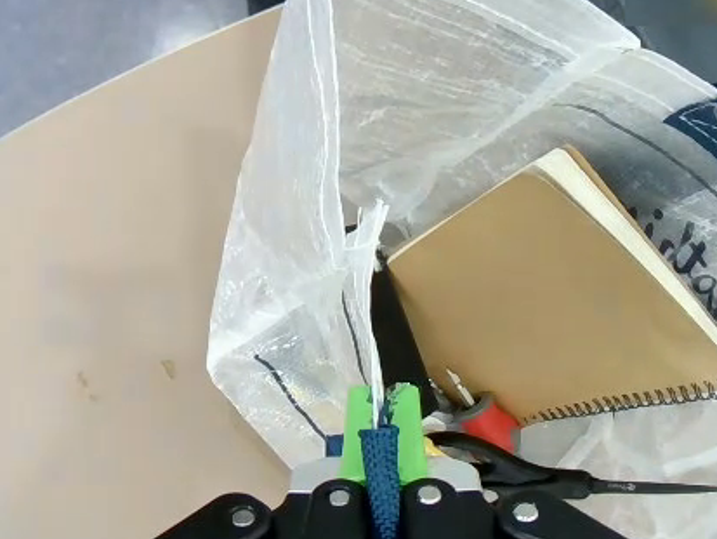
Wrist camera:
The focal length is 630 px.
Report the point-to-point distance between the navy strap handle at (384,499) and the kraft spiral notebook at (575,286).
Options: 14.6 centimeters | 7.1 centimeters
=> 14.6 centimeters
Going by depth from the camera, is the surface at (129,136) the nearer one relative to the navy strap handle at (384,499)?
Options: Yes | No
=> No
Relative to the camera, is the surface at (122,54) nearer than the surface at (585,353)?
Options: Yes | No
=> No
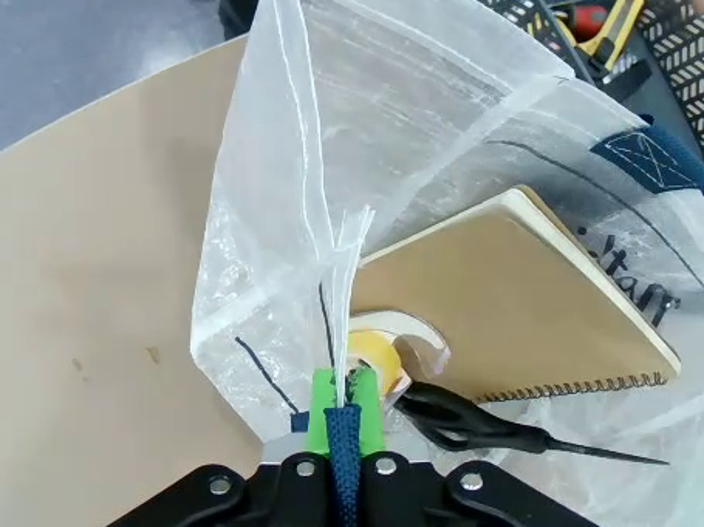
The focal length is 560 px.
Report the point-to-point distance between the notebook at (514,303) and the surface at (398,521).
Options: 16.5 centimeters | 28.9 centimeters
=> 16.5 centimeters
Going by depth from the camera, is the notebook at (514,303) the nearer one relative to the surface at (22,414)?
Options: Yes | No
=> Yes
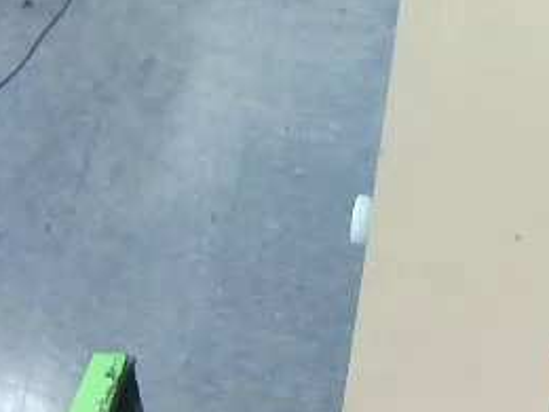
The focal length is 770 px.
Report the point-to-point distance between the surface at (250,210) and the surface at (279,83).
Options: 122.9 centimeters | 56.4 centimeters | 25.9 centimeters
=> 25.9 centimeters
